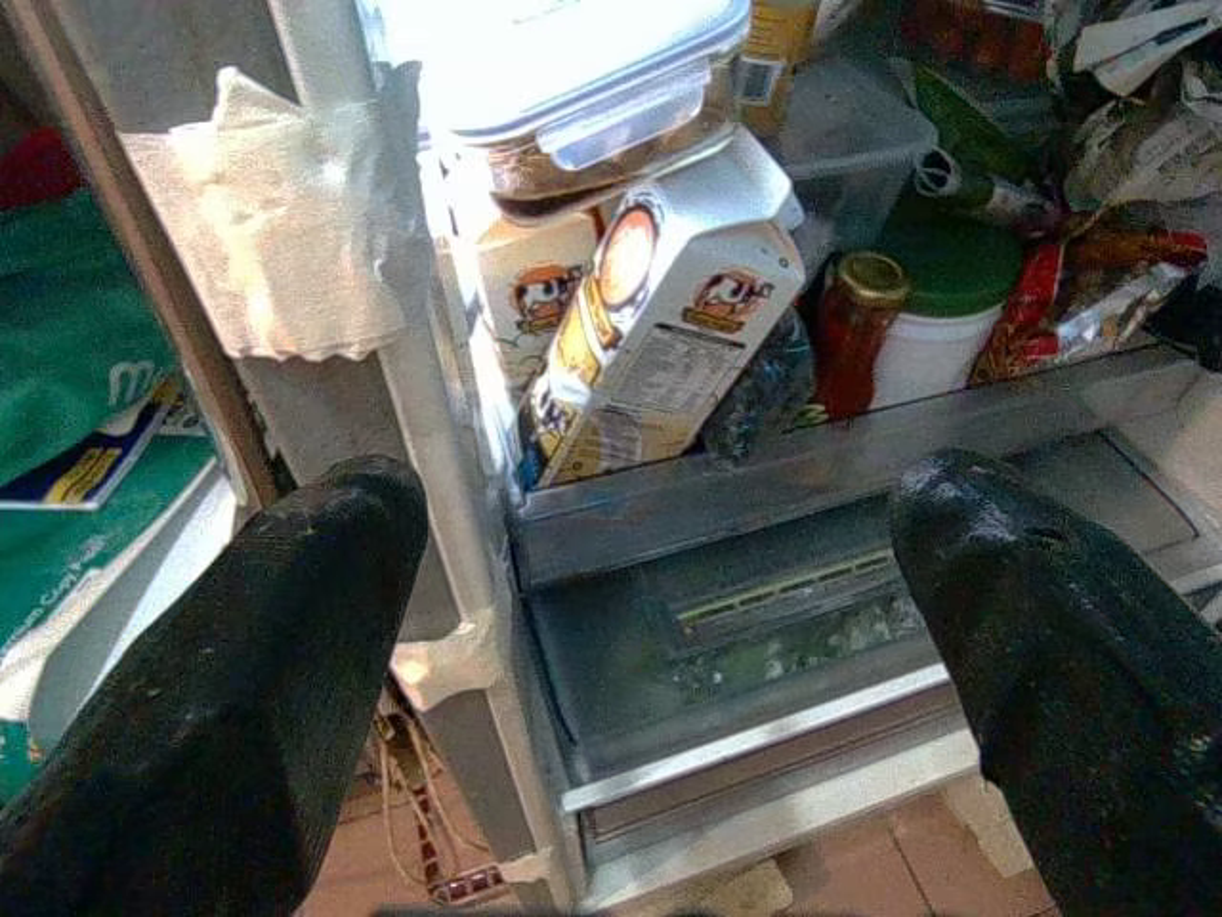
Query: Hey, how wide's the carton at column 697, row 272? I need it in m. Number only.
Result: 0.087
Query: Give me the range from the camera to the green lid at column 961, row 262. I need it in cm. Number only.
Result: 42.6
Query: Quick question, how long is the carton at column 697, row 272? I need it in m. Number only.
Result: 0.195
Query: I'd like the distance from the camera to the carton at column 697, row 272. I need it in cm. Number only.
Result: 33.1
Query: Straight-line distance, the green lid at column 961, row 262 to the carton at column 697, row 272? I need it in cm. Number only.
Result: 18.3
